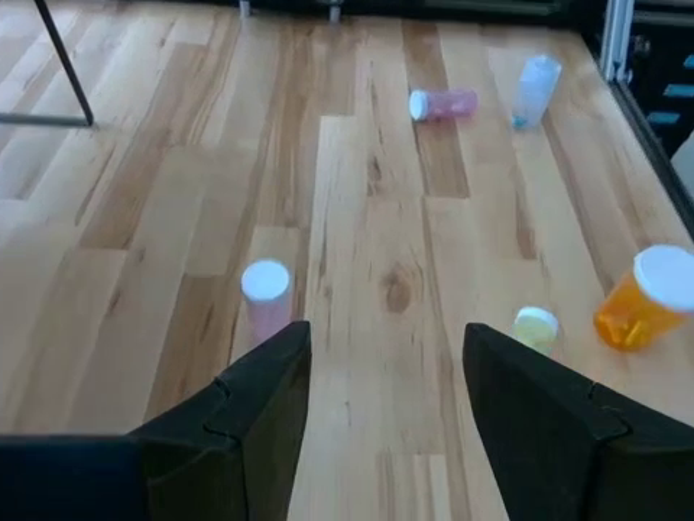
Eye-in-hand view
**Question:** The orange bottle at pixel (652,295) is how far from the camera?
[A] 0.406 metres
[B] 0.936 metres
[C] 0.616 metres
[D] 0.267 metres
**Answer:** [D] 0.267 metres

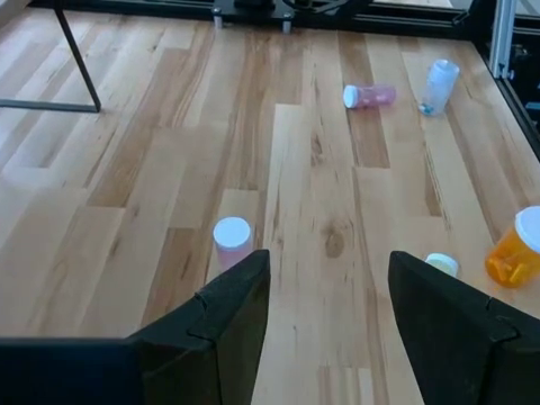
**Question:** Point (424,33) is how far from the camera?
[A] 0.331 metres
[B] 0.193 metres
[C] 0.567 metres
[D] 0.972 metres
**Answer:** [C] 0.567 metres

